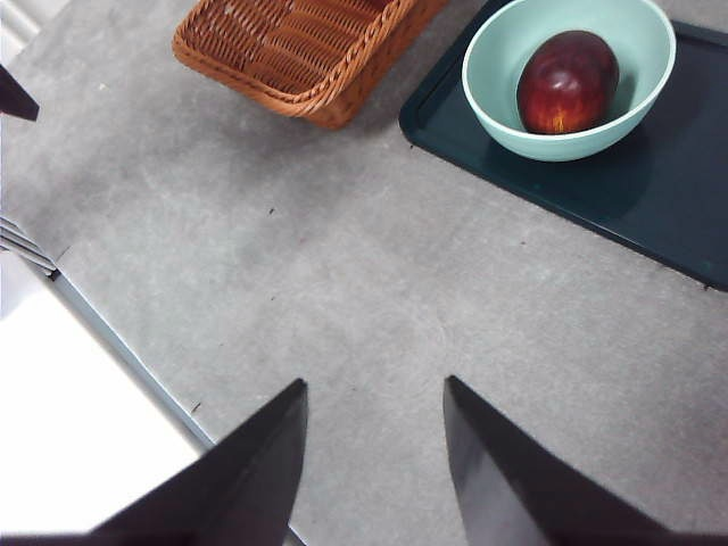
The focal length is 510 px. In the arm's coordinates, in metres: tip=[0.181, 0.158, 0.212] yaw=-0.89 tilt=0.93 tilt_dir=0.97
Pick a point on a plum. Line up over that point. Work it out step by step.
Plum: pixel (568, 83)
Spot straight below the gripper: (496, 484)
Error right in the picture ≈ 0.074 m
Error up in the picture ≈ 0.206 m
Picture right, in the arm's axes = (cos(yaw), sin(yaw)) = (cos(-0.89), sin(-0.89)) = (0.629, -0.777)
Picture up, in the arm's axes = (-sin(yaw), cos(yaw)) = (0.777, 0.629)
Move = error right · picture right + error up · picture up = 0.074 · (0.629, -0.777) + 0.206 · (0.777, 0.629) = (0.207, 0.072) m
New position = tip + move = (0.181, 0.158) + (0.207, 0.072) = (0.388, 0.230) m
Distance to move = √(0.207² + 0.072²) = 0.219 m
Lined up before the move (within 0.02 m)? 0.219 ≥ 0.02, so no
